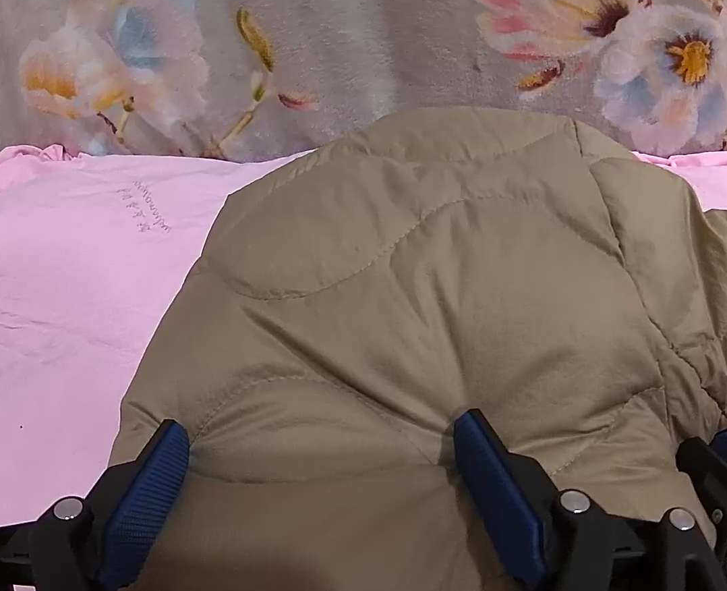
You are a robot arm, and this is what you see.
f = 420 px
**whats closer to the camera pixel (275,73) or pixel (396,438)
Answer in a sentence.**
Of pixel (275,73) and pixel (396,438), the lower depth value goes to pixel (396,438).

**Tell me the distance from the viewpoint to the tan quilted jacket near (421,276). Roughly is fine. Answer in a sentence.**
Measured from the camera, the tan quilted jacket near (421,276) is 5in away.

**Determine whether pixel (457,378) is positioned farther from the camera than pixel (113,298). True or false?**
False.

**How much extra distance from the camera does pixel (40,450) have compared with pixel (163,384)? Roughly is fine. Answer in a sentence.**
The front-to-back separation from pixel (163,384) back to pixel (40,450) is 2in.

**Estimate the real-world distance between the pink sheet near (16,290) and the tan quilted jacket near (421,276). Roughly is fine. Answer in a sentence.**
The distance of the pink sheet near (16,290) from the tan quilted jacket near (421,276) is about 12in.

**Tell me the distance from the camera to pixel (524,180). Roughly is fine. Answer in a sentence.**
Relative to the camera, pixel (524,180) sits at a depth of 6in.

**Estimate the camera's range to the pink sheet near (16,290). Roughly is fine. Answer in a sentence.**
From the lens, the pink sheet near (16,290) is about 10in away.

